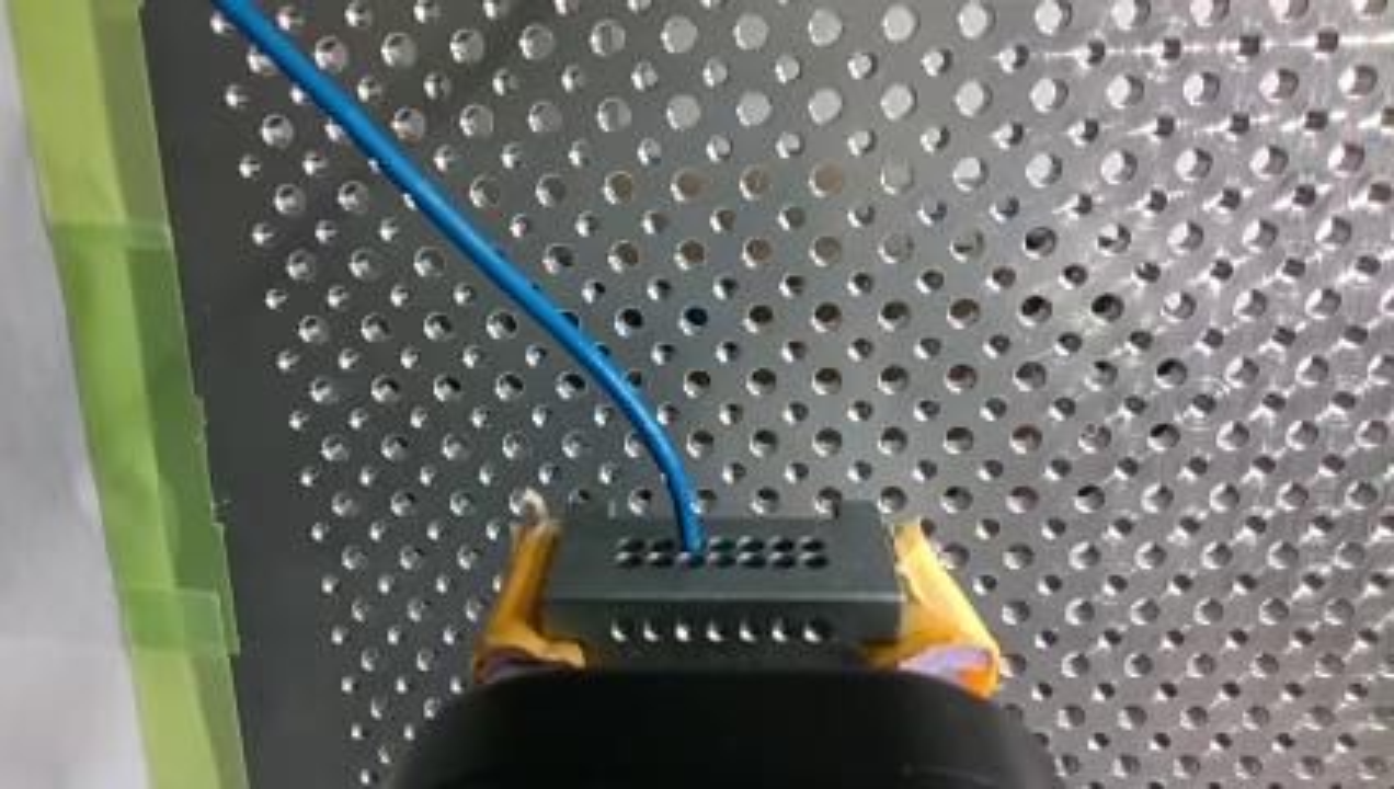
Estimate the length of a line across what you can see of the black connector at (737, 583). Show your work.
Actual size ~ 4.0 cm
Edges: (550, 583), (899, 583)
Apparent size = 899 - 550 = 349 px
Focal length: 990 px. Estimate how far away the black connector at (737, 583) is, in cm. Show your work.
Distance from the camera = focal length * actual size / apparent size = 990 * 4.0 / 349 = 11.3 cm
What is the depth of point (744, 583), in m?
0.114
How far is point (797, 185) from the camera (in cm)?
28.5
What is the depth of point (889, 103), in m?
0.277
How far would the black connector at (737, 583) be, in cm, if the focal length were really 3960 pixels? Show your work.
Distance from the camera = focal length * actual size / apparent size = 3960 * 4.0 / 349 = 45.4 cm
